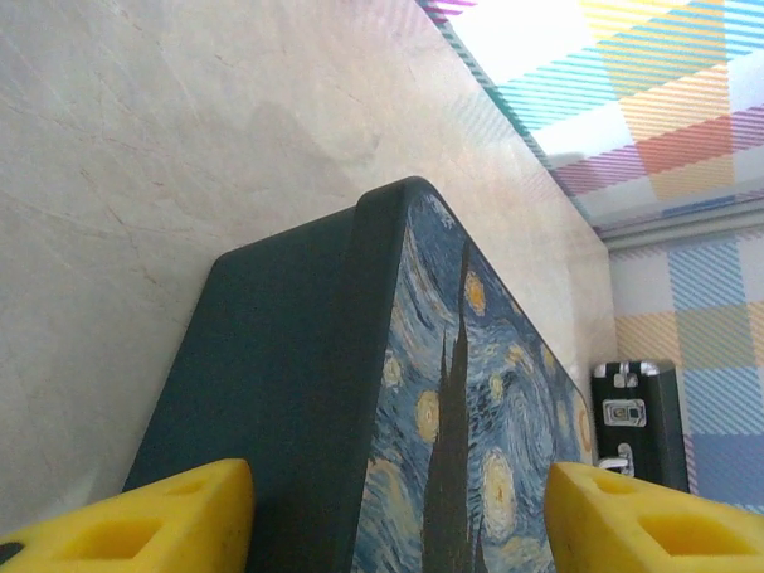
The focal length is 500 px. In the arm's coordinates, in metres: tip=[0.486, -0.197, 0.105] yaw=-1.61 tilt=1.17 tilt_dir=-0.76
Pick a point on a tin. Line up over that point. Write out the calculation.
Tin: pixel (303, 378)
Spot straight below the gripper: (385, 490)
Offset right in the image ≈ -0.004 m
Offset up in the image ≈ 0.023 m
Image right, in the arm's axes = (cos(yaw), sin(yaw)) = (cos(-1.61), sin(-1.61)) = (-0.039, -0.999)
Image up, in the arm's axes = (-sin(yaw), cos(yaw)) = (0.999, -0.039)
Move = offset right * image right + offset up * image up = -0.004 * (-0.039, -0.999) + 0.023 * (0.999, -0.039) = (0.023, 0.003) m
Goal = tip + move = (0.486, -0.197) + (0.023, 0.003) = (0.509, -0.194) m
Distance to move = sqrt(0.023^2 + 0.003^2) = 0.023 m
Lined up before the move (within 0.02 m)? 0.023 >= 0.02, so no
